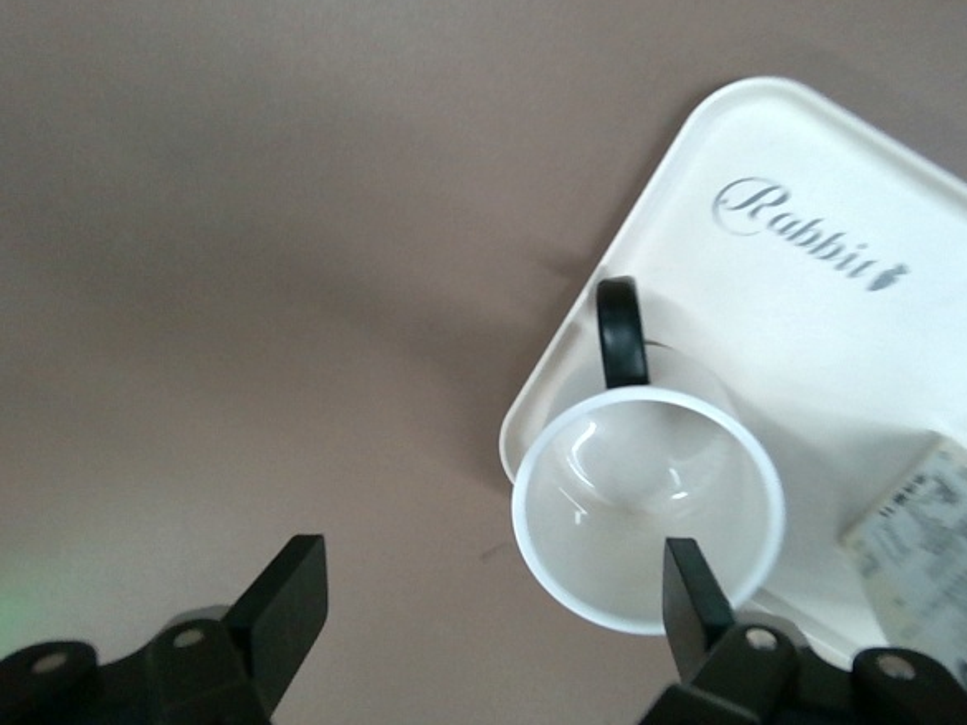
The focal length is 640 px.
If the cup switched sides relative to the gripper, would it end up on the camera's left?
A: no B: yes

B

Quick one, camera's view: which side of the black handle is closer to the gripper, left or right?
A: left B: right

A

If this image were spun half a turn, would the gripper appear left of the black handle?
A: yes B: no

B

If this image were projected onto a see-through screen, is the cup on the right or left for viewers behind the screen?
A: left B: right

A

